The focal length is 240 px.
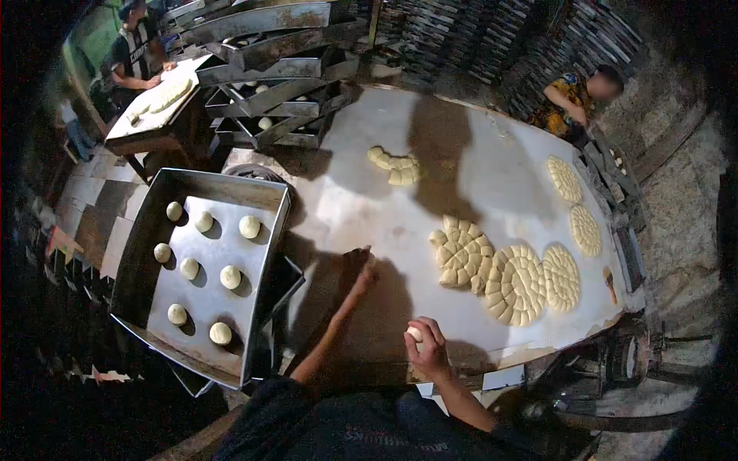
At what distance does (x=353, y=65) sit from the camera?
274.3cm

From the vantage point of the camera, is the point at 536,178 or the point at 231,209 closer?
the point at 231,209

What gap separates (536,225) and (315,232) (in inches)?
32.94

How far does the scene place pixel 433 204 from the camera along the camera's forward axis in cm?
72.1

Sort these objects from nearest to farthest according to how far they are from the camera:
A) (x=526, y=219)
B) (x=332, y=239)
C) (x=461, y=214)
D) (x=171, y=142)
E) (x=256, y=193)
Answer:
(x=256, y=193) < (x=332, y=239) < (x=461, y=214) < (x=526, y=219) < (x=171, y=142)

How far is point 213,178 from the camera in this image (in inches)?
17.72

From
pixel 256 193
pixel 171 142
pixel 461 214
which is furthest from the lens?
pixel 171 142

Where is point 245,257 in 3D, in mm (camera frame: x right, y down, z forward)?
(-278, 64, 445)

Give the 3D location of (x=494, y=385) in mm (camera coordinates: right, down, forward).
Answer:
(891, 1196, 1315)

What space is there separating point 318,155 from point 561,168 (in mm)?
1244

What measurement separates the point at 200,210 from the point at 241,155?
0.319 meters

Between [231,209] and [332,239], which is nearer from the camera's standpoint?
[231,209]

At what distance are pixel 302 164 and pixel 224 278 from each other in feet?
1.502

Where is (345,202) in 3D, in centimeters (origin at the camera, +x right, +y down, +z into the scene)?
(-9.1, -7.2, 68.9)

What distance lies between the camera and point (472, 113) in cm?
102.6

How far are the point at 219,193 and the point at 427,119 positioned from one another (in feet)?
2.716

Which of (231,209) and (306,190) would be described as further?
(306,190)

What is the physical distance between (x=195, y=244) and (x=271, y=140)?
449mm

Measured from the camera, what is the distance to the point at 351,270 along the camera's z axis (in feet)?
1.753

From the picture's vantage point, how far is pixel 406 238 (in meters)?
0.670

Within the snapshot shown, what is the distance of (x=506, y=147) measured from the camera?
3.157 ft

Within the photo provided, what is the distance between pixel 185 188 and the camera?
0.440 m

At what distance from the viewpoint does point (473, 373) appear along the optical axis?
55.0 centimetres
